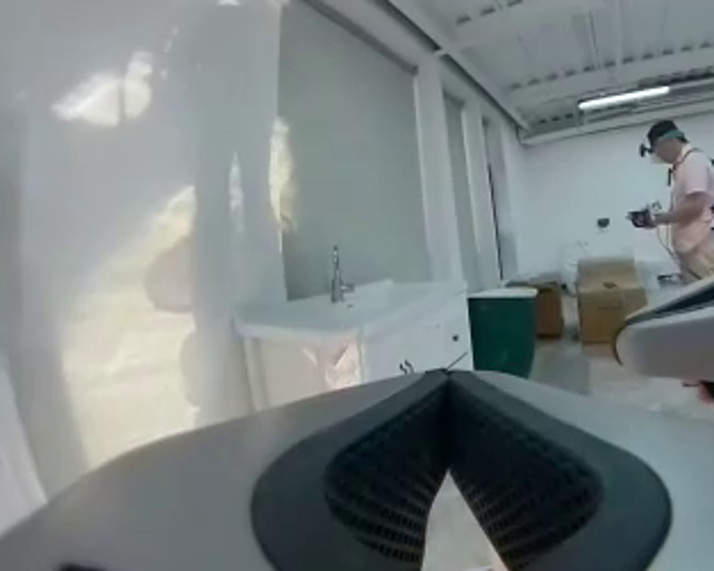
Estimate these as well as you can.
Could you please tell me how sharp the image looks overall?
Somewhat soft and blurry
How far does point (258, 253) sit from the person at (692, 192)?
231 cm
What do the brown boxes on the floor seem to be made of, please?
Cardboard
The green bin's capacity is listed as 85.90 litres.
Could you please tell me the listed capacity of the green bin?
85.90 litres
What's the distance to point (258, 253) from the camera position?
149 cm
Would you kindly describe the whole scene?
The view looks over a gripper with dark, ribbed fingers toward a bright room with white walls and a fluorescent light. A white sink cabinet with a metal faucet stands near a glossy pale surface on the left, with a green bin beside it. Farther back are brown boxes, and a person in a cap and pale pink shirt stands at the right holding a device.
